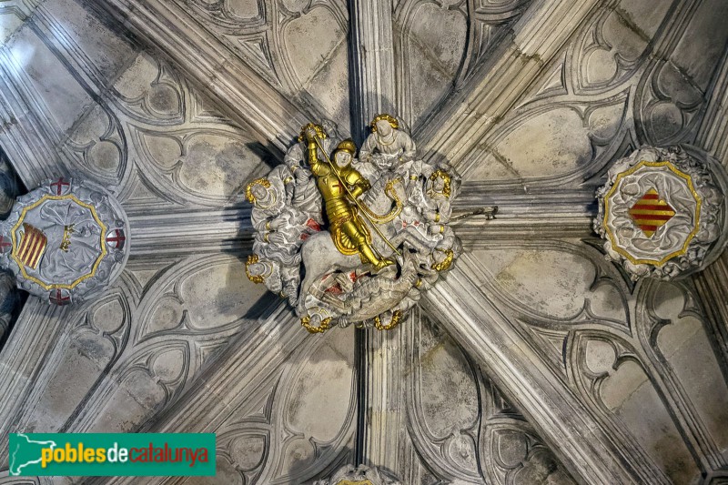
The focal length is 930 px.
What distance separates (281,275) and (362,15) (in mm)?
2320

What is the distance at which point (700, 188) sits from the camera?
711 centimetres

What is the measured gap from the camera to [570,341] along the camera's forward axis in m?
7.95

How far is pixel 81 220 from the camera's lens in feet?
27.2

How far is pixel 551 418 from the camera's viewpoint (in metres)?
7.80

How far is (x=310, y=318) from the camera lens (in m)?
7.37

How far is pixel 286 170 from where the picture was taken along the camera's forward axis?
24.8 feet

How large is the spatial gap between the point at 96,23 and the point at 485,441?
16.7 ft

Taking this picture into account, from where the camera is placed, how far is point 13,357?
329 inches

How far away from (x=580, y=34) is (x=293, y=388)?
13.1 ft

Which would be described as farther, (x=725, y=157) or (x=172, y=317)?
(x=172, y=317)

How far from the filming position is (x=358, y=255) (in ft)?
24.3

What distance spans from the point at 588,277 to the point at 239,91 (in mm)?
3412

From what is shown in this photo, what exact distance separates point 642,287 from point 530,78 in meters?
1.98

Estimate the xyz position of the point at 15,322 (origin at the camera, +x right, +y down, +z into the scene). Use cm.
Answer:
(-319, 73, 848)

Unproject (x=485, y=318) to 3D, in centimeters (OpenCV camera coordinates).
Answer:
(105, 66, 801)

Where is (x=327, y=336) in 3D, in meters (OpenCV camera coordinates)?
(-0.33, 0.85, 8.40)

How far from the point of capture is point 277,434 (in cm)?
842

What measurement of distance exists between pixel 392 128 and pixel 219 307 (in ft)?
8.09
